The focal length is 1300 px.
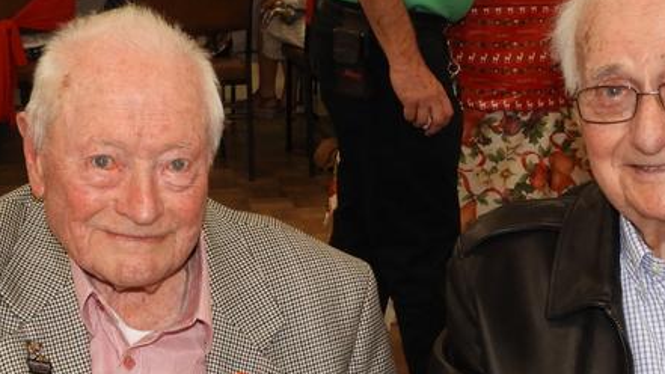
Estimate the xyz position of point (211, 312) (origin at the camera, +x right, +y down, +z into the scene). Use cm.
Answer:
(-19, 20, 203)

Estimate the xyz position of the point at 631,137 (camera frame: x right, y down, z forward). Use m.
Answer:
(0.43, -0.07, 1.87)

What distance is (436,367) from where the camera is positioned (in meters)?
2.02

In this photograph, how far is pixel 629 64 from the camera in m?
1.86

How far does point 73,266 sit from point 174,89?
344 mm

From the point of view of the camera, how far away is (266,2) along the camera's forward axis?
710cm

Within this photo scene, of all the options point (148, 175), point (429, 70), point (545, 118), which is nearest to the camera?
point (148, 175)

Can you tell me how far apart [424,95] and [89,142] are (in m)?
1.49

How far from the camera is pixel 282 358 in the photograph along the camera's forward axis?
202cm

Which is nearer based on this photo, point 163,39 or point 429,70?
point 163,39

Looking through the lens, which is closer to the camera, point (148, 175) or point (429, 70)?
point (148, 175)

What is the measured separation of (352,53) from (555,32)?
52.5 inches

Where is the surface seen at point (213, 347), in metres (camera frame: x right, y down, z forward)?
(-0.18, 0.24, 1.99)

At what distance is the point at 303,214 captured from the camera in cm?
599

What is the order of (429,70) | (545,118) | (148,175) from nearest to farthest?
(148,175), (429,70), (545,118)

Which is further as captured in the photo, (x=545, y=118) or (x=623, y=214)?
(x=545, y=118)

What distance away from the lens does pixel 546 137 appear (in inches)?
162

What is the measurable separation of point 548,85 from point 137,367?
7.55ft

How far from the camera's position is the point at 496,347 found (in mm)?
1928

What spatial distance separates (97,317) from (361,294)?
1.37 feet

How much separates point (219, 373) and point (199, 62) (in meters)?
0.47

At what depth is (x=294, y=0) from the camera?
6739 millimetres

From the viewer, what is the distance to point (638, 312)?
1906mm
